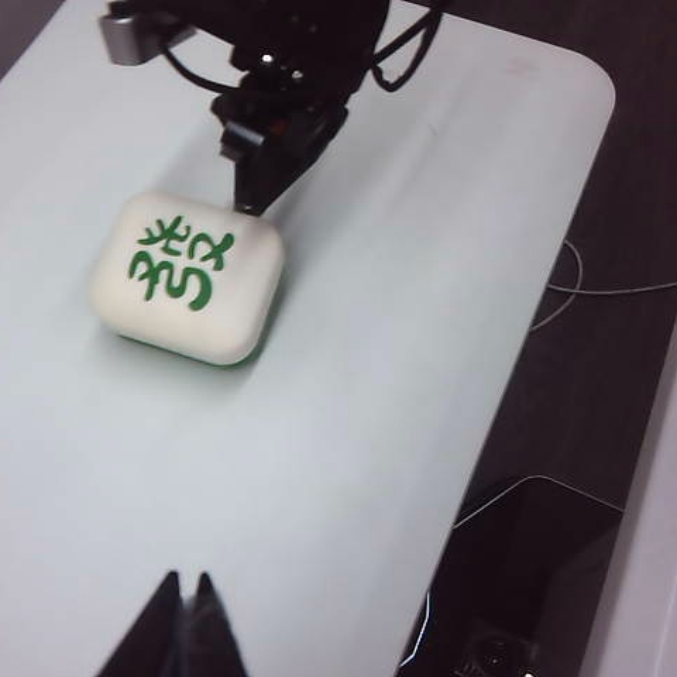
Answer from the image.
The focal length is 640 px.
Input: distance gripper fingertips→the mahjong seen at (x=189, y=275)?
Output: 28.1 cm.
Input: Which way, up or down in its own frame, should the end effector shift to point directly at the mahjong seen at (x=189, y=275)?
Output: Down.
